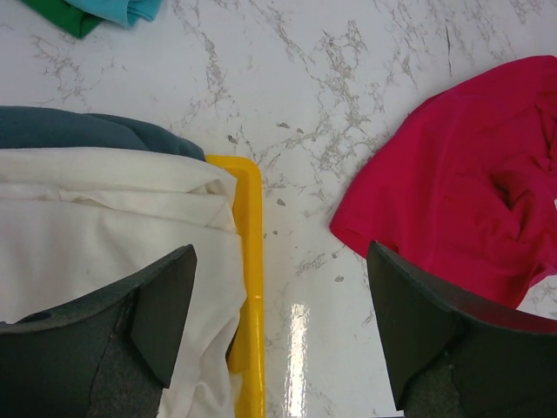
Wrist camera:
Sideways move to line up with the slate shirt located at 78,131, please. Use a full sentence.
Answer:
To be in line with the slate shirt located at 78,131, the fingertips should slide 14.7 cm left.
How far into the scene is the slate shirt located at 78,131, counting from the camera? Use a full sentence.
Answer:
The range from the camera to the slate shirt located at 78,131 is 24.6 cm.
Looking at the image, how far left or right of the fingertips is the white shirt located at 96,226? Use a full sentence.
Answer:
Compared with the fingertips, the white shirt located at 96,226 sits off to the side by 12.1 cm left.
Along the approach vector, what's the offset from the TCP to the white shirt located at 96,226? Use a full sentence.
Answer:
To be level with the white shirt located at 96,226, the gripper must still advance 5.3 cm.
